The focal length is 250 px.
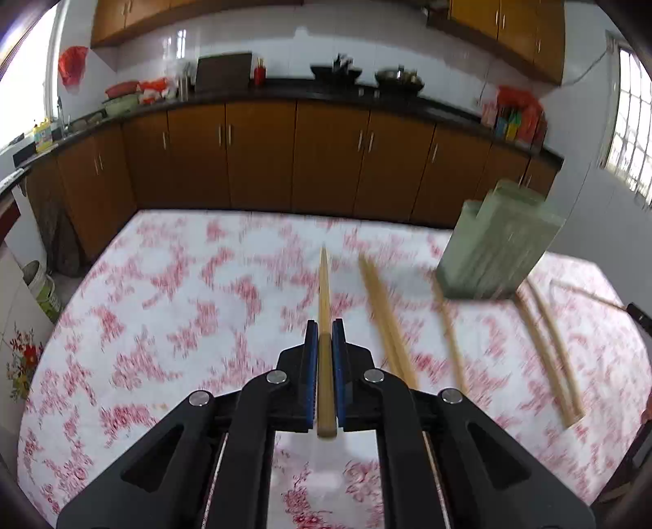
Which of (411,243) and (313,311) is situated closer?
(313,311)

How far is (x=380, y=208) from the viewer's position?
1.526m

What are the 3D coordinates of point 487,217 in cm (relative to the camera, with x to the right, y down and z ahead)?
(16.0, -4.7, 20.8)

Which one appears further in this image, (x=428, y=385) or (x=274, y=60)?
(x=274, y=60)

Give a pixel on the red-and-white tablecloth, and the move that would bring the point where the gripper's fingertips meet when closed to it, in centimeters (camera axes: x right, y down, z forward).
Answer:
(163, 304), offset (-17.6, 0.9, 10.0)

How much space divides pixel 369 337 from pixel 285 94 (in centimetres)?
130.1

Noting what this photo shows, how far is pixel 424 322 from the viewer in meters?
0.258

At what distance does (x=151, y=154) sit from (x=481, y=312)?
174.5 cm

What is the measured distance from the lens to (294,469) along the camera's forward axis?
0.138 m

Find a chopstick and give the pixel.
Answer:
[323, 285]

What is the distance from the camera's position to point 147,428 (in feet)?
0.437

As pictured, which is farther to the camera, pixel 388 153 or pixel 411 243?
pixel 388 153

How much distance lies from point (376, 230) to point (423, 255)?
81mm

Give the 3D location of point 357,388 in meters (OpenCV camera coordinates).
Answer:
(0.010, 0.038, 0.070)

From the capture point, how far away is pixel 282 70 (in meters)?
1.368

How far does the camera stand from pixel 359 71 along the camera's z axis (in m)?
1.140

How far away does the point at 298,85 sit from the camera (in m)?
1.407

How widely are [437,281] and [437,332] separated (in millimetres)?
80

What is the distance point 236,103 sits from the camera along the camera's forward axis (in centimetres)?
106.4
